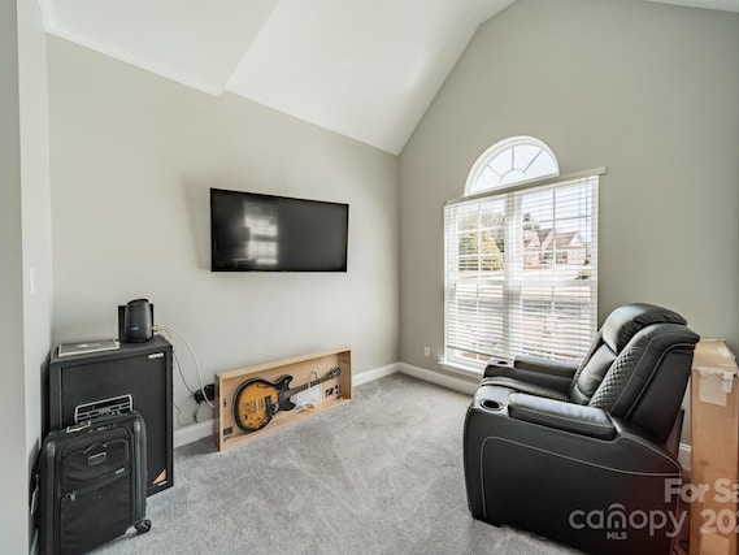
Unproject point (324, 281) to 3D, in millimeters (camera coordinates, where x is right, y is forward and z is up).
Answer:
(-459, 3252, -39)

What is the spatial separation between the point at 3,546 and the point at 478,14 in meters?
4.68

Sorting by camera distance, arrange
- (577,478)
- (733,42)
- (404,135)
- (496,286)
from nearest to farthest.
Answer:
(577,478) < (733,42) < (496,286) < (404,135)

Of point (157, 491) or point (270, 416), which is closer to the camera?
point (157, 491)

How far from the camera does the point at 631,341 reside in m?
1.40

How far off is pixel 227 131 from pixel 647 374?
314 cm

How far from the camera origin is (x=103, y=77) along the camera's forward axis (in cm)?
210

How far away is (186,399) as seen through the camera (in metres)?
2.43

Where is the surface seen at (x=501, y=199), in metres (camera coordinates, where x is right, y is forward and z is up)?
(1.29, 2.95, 0.76)

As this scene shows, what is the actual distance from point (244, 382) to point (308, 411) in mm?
667

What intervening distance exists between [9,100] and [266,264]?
1.59 m

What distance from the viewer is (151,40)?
2119mm

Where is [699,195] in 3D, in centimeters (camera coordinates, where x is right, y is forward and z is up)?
(215, 192, 53)

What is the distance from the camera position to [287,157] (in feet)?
9.66

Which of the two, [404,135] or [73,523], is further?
[404,135]

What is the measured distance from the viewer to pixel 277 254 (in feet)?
8.92

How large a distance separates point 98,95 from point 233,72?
2.88ft

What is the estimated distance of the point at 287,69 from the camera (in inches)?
103

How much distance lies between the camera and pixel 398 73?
308 cm

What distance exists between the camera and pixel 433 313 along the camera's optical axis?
3603 millimetres

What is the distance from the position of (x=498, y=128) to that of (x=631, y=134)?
1094 millimetres

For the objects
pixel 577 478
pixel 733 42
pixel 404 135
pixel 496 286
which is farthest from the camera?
pixel 404 135
